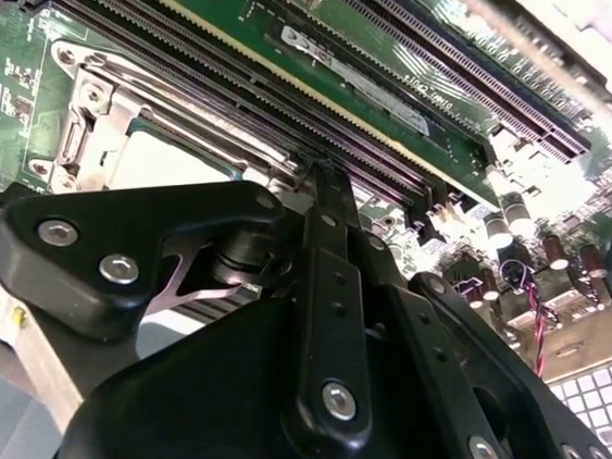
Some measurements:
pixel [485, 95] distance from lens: 4.7 inches
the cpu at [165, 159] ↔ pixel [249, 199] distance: 2.1 inches
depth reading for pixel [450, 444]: 2.6 inches
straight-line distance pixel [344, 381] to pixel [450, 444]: 0.7 inches
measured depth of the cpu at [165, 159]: 5.9 inches
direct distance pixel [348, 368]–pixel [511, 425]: 1.8 inches
